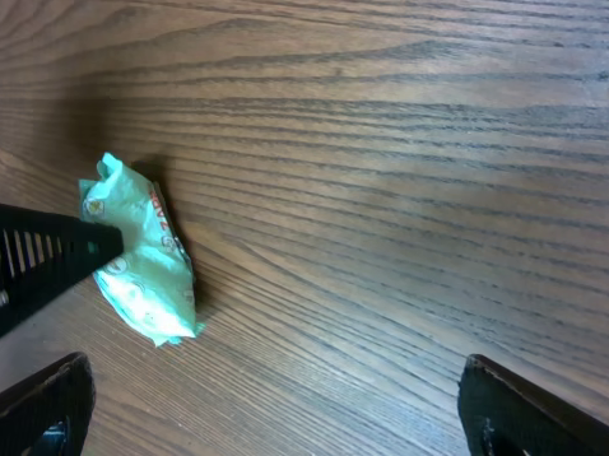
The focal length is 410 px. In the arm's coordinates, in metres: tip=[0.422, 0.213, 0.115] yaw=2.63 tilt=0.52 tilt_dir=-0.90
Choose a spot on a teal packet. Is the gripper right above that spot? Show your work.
Teal packet: at (145, 279)
Where the gripper would land: (394, 245)
Error right in the image ≈ -0.131 m
Error up in the image ≈ -0.031 m
Image right, in the arm's axes = (cos(yaw), sin(yaw)) = (cos(2.63), sin(2.63)) = (-0.872, 0.490)
Image up, in the arm's axes = (-sin(yaw), cos(yaw)) = (-0.490, -0.872)
Move = error right × image right + error up × image up = -0.131 × (-0.872, 0.490) + (-0.031) × (-0.490, -0.872) = (0.129, -0.037) m
Goal = tip + move = (0.422, 0.213) + (0.129, -0.037) = (0.551, 0.176) m
Length of the move = √(0.129² + (-0.037)²) = 0.134 m
Lined up (within 0.02 m)? 0.134 ≥ 0.02, so no
